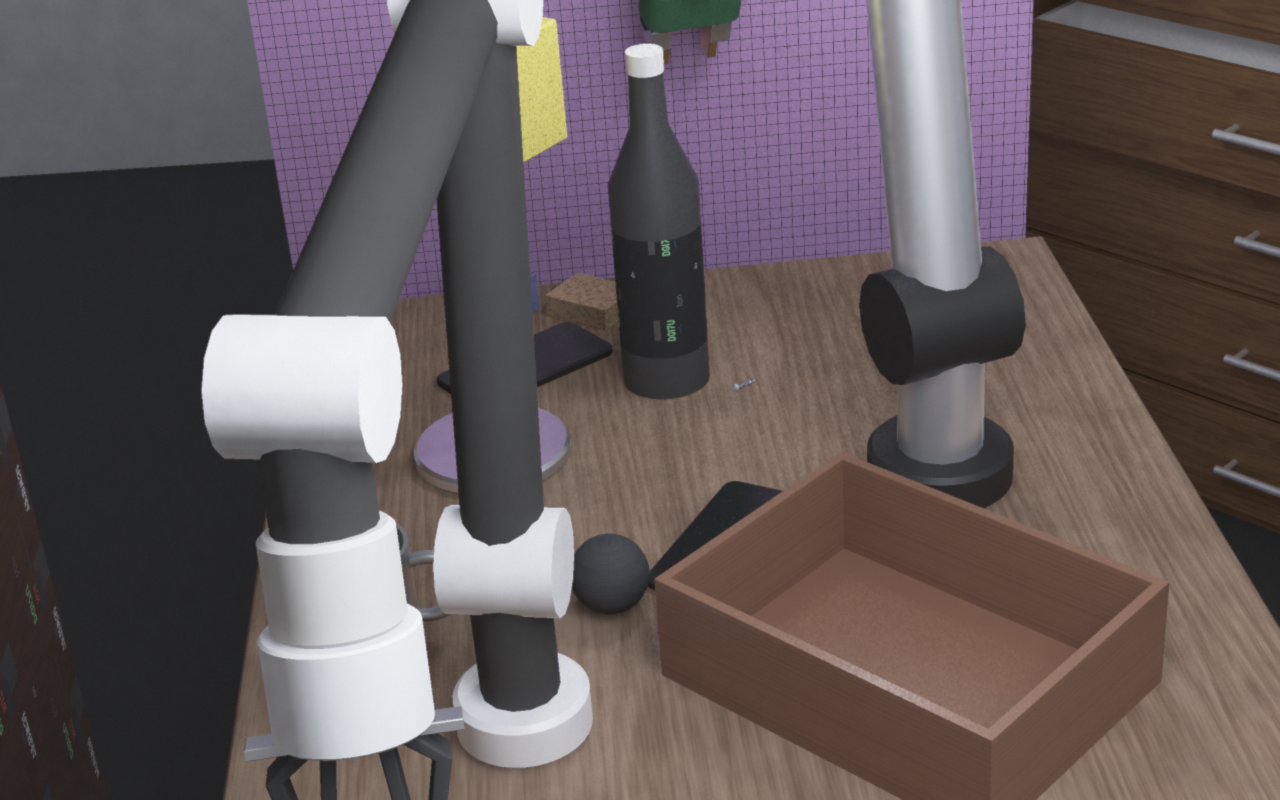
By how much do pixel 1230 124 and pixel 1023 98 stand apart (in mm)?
442

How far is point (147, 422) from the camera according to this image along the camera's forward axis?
305.1 cm

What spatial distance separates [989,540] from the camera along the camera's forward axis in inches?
54.68

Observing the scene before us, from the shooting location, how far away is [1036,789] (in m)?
1.246

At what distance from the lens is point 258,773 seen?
132.2cm

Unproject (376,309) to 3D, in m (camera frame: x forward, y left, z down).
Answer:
(0.972, 0.128, -0.044)

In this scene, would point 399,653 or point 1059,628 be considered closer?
point 399,653

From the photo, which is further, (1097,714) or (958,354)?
(958,354)

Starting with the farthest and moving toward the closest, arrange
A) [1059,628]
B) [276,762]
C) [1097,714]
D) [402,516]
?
1. [402,516]
2. [1059,628]
3. [1097,714]
4. [276,762]

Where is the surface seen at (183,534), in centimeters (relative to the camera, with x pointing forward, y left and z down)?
(277.1, 63.4, 18.7)

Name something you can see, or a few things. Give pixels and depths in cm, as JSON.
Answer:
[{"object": "bin", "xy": [917, 628], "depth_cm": 140.6}, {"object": "ball", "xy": [609, 573], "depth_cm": 141.4}]

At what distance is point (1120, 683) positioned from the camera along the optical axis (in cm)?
129.3

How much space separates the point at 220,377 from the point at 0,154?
321.0 centimetres

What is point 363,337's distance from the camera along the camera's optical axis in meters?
0.924

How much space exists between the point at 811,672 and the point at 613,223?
1.707 ft

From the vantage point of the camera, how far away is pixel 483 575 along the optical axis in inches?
49.01

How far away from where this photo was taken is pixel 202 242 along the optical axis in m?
3.609

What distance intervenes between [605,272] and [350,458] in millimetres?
1111
